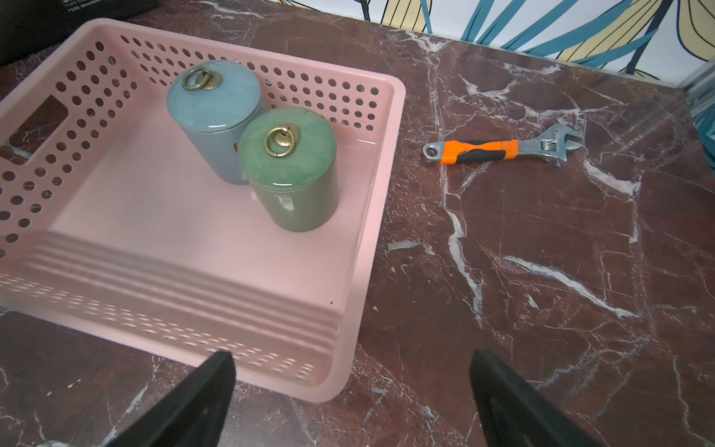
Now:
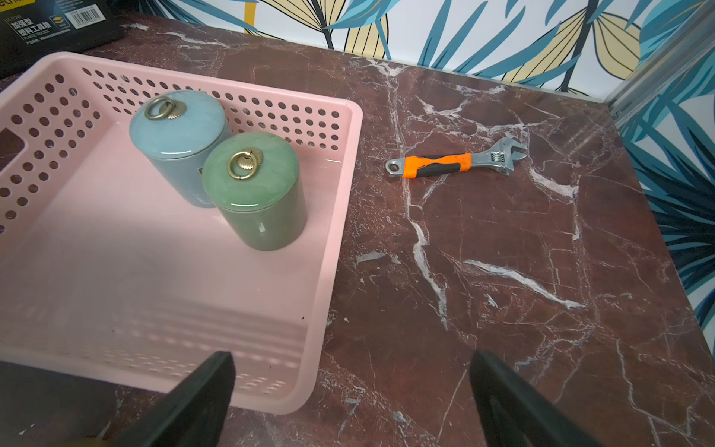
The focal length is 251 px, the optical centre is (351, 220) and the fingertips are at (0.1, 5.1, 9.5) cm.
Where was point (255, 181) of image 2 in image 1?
[291, 160]
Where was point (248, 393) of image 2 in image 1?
[278, 376]
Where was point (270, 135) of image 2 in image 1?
[306, 112]
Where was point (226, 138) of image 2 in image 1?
[261, 112]
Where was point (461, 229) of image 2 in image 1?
[502, 222]
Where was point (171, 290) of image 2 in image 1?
[202, 264]
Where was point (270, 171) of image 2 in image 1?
[307, 149]
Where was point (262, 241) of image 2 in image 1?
[293, 222]
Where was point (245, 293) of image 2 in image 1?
[275, 273]
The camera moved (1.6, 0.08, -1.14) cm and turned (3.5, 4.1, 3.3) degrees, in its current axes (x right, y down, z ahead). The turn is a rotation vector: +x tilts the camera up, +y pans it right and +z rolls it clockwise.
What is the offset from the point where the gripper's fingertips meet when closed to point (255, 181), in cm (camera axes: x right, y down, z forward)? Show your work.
In image 1: (291, 160)
Lens distortion: small
Without the rotation = (291, 160) rotated by (-3.5, -4.1, -3.3) degrees = (270, 179)
Disparity in x = 270 - 255 = 15 px
Pixels from centre = 270 - 351 = -81 px
Depth = (focal length × move right - pixels from centre × move ahead) / disparity = (251 × 1.6 - (-81) × (-1.14)) / 15 = (401.6 - 92.34) / 15 = 309.26 / 15 = 20.6 cm
Right of the camera ≈ -7.9 cm
Down from the camera ≈ -2.9 cm
Offset = (right, down, depth) - fingertips = (-7.9, -2.9, 20.6) - (0.1, 5.1, 9.5) = (-8.0, -8.0, 11.1) cm
Between the fingers? no
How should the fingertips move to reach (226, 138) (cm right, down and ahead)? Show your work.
In image 1: (261, 112)
Lens distortion: small
Without the rotation = (261, 112) rotated by (-3.5, -4.1, -3.3) degrees = (237, 133)
Disparity in x = 237 - 226 = 11 px
Pixels from centre = 237 - 351 = -114 px
Depth = (focal length × move right - pixels from centre × move ahead) / disparity = (251 × 1.6 - (-114) × (-1.14)) / 11 = (401.6 - 129.96) / 11 = 271.64 / 11 = 24.7 cm
Right of the camera ≈ -12.3 cm
Down from the camera ≈ -7.5 cm
Offset = (right, down, depth) - fingertips = (-12.3, -7.5, 24.7) - (0.1, 5.1, 9.5) = (-12.4, -12.6, 15.2) cm
Between the fingers? no
